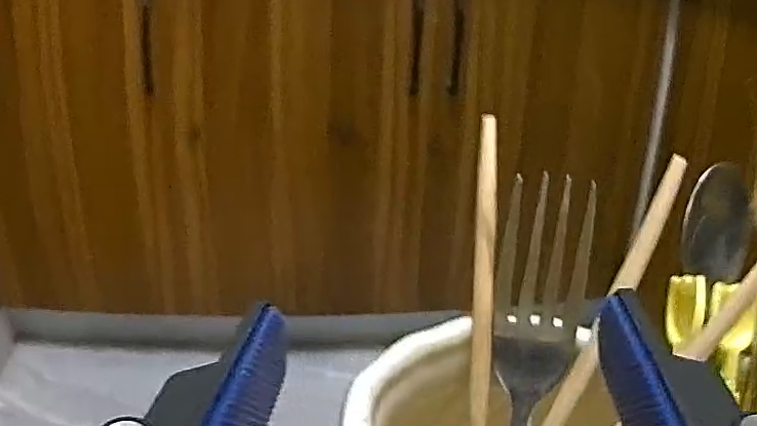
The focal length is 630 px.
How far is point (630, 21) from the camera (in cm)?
98.9
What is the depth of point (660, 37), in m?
1.011
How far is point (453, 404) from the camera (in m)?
0.162
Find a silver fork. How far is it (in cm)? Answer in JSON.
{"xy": [532, 337], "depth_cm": 16.4}
